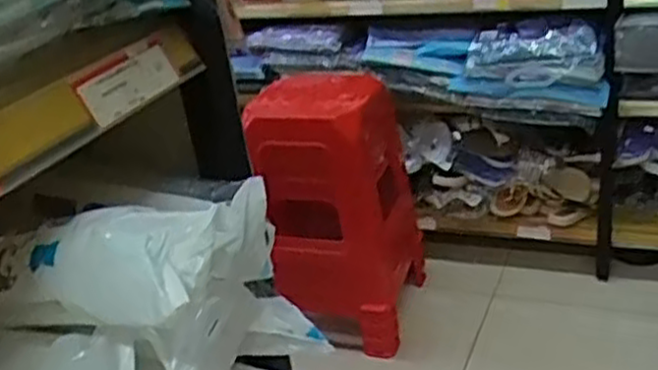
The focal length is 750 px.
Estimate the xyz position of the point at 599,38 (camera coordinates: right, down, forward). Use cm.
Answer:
(58.5, -31.5, 162.7)

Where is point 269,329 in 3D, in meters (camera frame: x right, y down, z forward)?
(-0.045, 0.109, 0.564)

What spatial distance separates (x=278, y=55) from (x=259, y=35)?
6.8cm

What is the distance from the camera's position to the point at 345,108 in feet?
5.44

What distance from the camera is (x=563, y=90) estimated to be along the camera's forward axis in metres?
1.71

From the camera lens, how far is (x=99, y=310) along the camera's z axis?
0.43 m

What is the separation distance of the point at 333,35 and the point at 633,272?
3.283 feet

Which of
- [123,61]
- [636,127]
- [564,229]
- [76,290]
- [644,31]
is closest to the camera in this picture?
[76,290]

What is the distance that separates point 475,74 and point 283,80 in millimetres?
493

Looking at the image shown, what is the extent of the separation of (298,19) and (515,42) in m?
0.55

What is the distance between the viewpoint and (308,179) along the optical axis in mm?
1630

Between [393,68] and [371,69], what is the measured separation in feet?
0.18

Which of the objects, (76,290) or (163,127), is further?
(163,127)

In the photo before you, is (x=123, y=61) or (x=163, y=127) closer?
(x=123, y=61)

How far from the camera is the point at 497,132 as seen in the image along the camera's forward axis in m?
1.86

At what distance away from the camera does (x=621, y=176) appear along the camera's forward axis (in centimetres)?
187.8

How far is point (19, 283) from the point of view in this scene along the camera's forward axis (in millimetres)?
468

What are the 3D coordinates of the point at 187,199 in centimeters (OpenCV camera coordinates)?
(-10.2, 1.0, 54.5)

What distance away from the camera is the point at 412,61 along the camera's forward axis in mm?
1761

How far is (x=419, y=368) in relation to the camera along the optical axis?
1.82 meters

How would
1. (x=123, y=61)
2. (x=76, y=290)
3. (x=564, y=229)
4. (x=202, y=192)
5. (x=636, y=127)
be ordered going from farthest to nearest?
1. (x=564, y=229)
2. (x=636, y=127)
3. (x=202, y=192)
4. (x=123, y=61)
5. (x=76, y=290)

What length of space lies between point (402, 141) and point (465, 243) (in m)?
0.35
